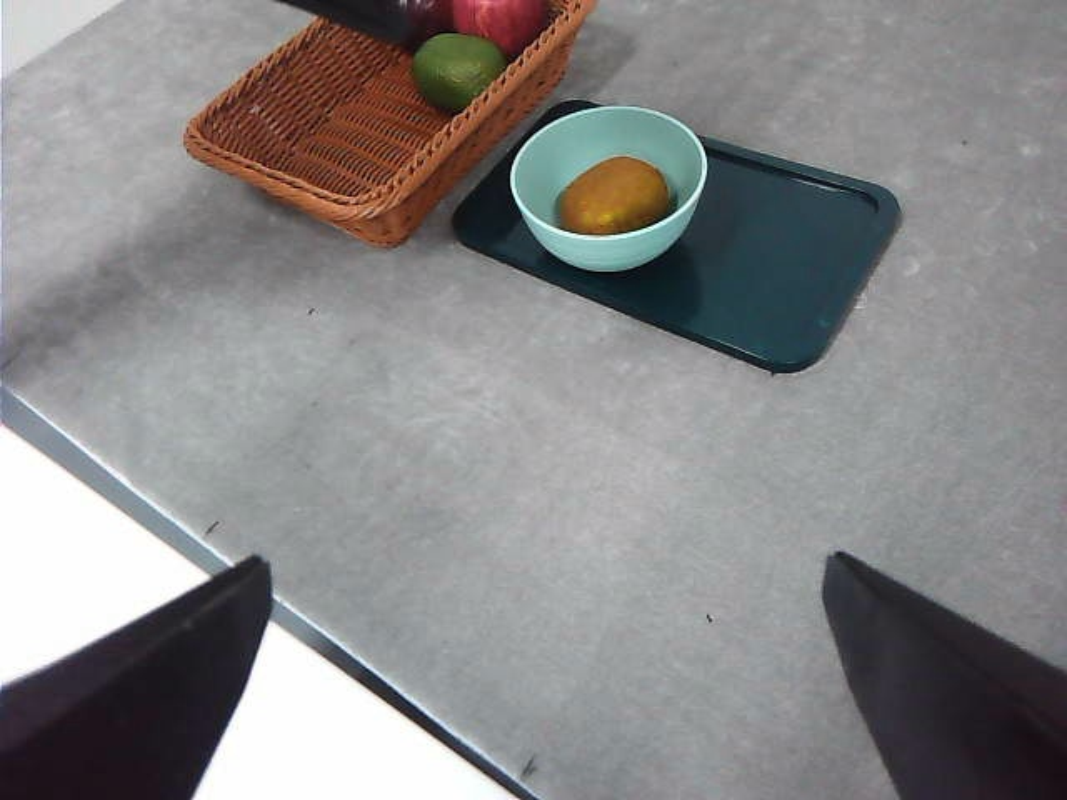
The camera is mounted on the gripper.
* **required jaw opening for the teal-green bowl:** 12 cm
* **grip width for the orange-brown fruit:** 7 cm
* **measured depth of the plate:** 48 cm
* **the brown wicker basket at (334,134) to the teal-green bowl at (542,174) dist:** 20 cm
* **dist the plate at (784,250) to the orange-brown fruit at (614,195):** 11 cm
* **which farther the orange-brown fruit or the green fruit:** The green fruit
